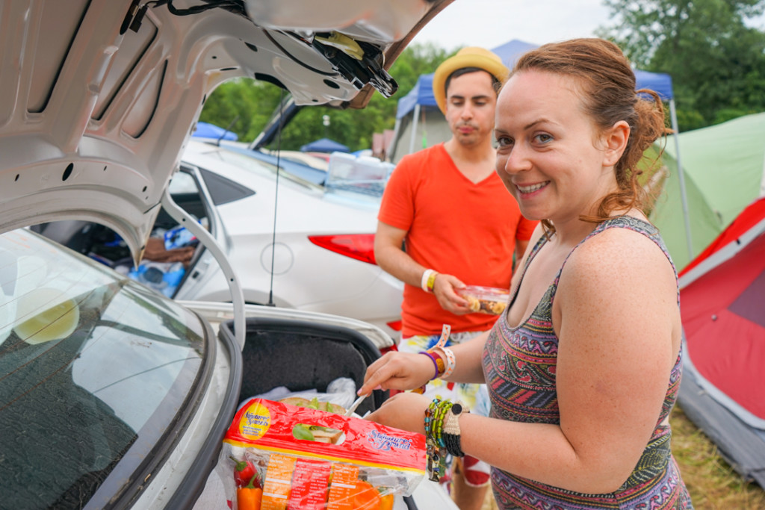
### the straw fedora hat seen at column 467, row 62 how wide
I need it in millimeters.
239 mm

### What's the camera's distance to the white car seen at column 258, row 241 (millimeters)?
2807 mm

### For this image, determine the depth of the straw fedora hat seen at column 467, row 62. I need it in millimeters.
2218 mm

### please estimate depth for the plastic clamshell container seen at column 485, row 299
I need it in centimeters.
208.4 cm

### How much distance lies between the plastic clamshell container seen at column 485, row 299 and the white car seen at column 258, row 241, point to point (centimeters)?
114.0 cm

